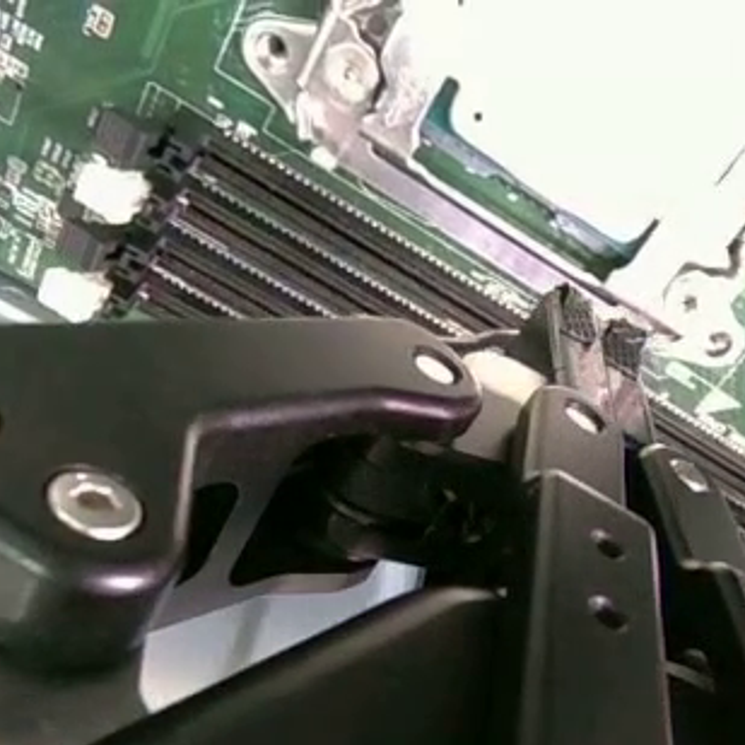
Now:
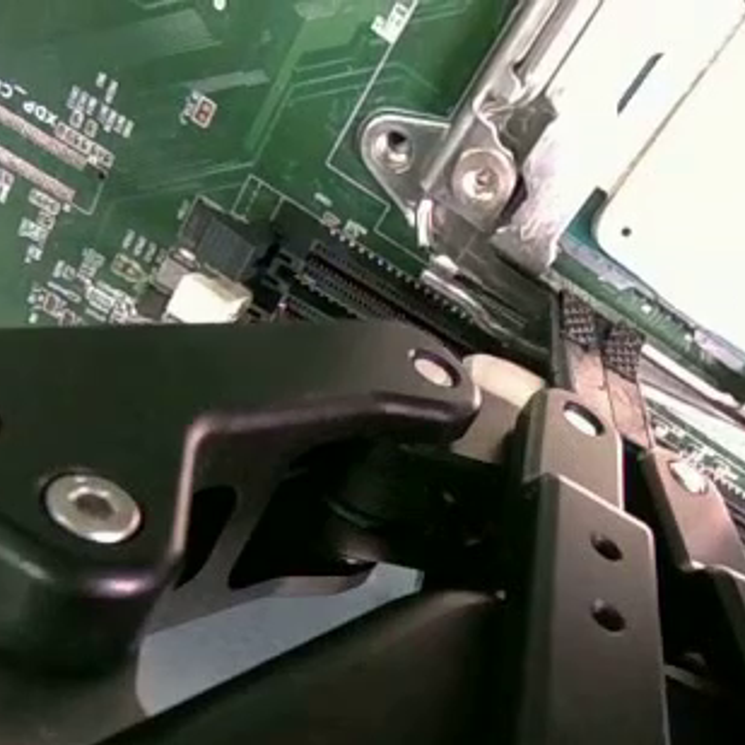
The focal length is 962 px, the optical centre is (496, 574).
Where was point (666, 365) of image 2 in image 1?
[539, 251]
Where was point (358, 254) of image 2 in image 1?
[249, 153]
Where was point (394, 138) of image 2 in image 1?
[274, 44]
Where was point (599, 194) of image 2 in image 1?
[451, 83]
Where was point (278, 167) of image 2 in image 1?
[173, 73]
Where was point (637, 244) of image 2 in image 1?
[489, 129]
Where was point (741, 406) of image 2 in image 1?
[604, 285]
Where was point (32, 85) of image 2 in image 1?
out of view
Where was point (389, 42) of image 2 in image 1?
out of view
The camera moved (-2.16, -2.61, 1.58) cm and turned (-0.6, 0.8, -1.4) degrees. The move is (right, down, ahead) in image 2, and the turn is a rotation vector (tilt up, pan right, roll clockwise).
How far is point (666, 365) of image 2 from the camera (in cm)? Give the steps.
Match in image 1: (539, 251)
Lens distortion: small
Without the rotation = (539, 251) rotated by (0.6, -0.8, 1.4) degrees = (534, 241)
Shift in x = 534 − 666 = -132 px
Pixels from centre = 534 − 496 = 38 px
Depth = (focal length × move right − pixels from centre × move ahead) / shift = (962 × (-2.16) − 38 × 1.58) / (-132) = (-2077.92 − 60.04) / (-132) = -2137.96 / (-132) = 16.2 cm
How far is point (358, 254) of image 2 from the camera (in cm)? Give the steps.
Match in image 1: (249, 153)
Lens distortion: small
Without the rotation = (249, 153) rotated by (0.6, -0.8, 1.4) degrees = (244, 133)
Shift in y = 133 − 254 = -121 px
Pixels from centre = 133 − 574 = -441 px
Depth = (focal length × move down − pixels from centre × move ahead) / shift = (962 × (-2.61) − (-441) × 1.58) / (-121) = (-2510.82 − (-696.78)) / (-121) = -1814.04 / (-121) = 15.0 cm
